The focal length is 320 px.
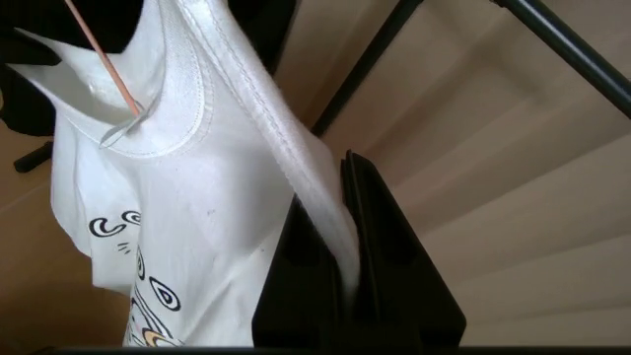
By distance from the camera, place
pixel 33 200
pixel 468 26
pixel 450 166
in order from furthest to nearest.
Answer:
1. pixel 33 200
2. pixel 450 166
3. pixel 468 26

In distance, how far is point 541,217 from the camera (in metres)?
0.652

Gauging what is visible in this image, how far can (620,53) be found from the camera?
43.5cm

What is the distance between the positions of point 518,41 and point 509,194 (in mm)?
316

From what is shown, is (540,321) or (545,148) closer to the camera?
(545,148)

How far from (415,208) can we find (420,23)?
470 millimetres

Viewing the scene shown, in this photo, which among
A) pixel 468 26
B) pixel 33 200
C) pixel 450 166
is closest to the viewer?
pixel 468 26

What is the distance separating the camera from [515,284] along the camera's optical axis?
2.641 ft

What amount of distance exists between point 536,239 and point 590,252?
3.61 inches

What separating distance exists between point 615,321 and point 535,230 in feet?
0.950

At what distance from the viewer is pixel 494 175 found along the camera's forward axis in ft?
2.153

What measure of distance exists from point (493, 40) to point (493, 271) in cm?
59.1

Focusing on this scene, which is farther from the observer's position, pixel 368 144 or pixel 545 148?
pixel 368 144

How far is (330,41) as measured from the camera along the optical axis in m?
0.688

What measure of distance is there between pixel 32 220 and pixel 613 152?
1498mm

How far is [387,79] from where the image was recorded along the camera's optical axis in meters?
0.663

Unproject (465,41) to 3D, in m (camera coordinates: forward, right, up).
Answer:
(0.533, 0.259, 0.228)

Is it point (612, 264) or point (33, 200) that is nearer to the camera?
point (612, 264)

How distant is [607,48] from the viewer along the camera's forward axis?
437 mm

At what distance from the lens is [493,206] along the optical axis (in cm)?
70.2

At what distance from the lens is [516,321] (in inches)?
35.16

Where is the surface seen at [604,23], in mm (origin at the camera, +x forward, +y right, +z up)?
(423, 394, 207)

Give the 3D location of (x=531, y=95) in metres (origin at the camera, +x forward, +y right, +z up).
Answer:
(0.526, 0.367, 0.137)
